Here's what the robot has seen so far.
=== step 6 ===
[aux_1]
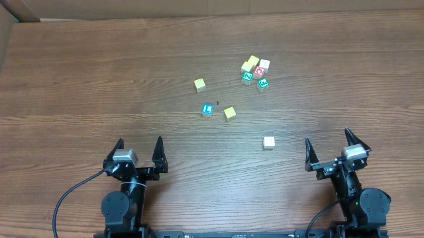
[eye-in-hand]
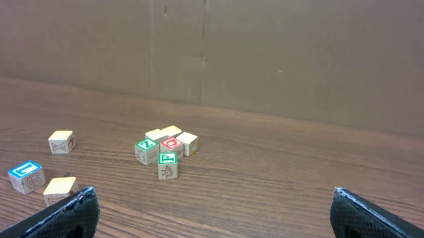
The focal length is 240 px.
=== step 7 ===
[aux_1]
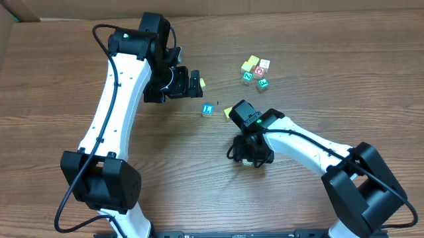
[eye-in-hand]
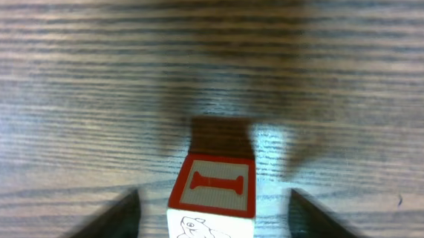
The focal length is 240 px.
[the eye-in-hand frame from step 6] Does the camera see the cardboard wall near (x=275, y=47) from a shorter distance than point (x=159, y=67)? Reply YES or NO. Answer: YES
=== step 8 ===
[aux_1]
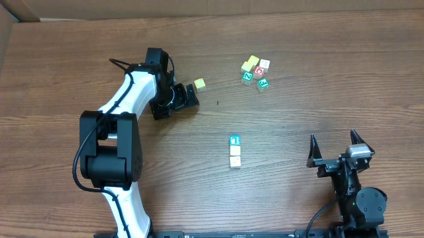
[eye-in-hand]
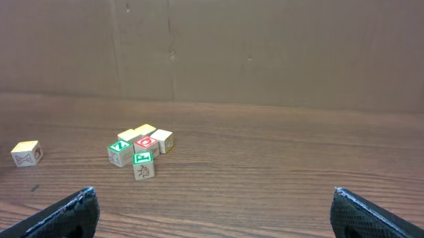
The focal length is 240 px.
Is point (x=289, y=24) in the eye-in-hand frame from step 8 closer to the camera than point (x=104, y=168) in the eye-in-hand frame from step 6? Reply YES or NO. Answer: NO
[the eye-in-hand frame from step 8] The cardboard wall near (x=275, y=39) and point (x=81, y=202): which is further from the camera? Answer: The cardboard wall near (x=275, y=39)
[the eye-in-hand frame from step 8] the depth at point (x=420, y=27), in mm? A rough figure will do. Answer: Approx. 505 mm
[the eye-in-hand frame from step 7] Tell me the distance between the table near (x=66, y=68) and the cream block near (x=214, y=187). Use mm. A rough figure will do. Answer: Approx. 75 mm
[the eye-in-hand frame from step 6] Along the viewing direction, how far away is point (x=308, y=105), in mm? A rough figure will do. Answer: Approx. 581 mm
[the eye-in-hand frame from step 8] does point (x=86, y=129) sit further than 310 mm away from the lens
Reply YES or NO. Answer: YES
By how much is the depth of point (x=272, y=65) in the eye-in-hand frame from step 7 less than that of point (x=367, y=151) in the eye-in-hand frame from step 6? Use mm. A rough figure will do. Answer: 423 mm
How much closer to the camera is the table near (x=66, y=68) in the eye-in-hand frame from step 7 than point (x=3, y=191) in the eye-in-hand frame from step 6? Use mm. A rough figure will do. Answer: 246 mm
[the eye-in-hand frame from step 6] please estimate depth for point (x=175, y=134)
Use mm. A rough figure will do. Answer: Approx. 448 mm
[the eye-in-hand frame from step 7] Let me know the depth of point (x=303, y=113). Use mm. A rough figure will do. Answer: Approx. 89 mm
